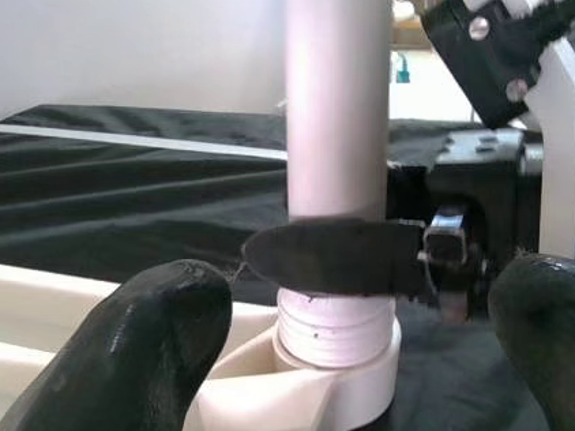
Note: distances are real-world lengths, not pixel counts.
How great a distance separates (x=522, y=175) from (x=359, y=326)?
0.097 meters

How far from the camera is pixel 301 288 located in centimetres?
20.2

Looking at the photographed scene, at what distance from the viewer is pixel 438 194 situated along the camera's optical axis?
17.3 centimetres

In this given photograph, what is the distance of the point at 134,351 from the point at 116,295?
15 millimetres

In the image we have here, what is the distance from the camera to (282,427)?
0.769 feet

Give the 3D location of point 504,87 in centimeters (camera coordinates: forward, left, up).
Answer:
(15.0, -6.0, 3.5)

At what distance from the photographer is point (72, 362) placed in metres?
0.065

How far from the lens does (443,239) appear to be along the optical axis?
0.519 ft

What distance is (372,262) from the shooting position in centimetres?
18.0

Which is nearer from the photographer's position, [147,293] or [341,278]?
[147,293]

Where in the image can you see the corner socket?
[368,388]

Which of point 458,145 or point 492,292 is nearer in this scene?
point 492,292

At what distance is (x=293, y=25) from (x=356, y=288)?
3.74 inches

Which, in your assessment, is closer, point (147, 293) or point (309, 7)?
point (147, 293)

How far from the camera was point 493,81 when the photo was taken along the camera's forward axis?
15.0 cm

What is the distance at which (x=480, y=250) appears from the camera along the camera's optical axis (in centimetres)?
16.3

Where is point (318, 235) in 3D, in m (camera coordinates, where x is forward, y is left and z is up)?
(0.186, -0.010, -0.007)
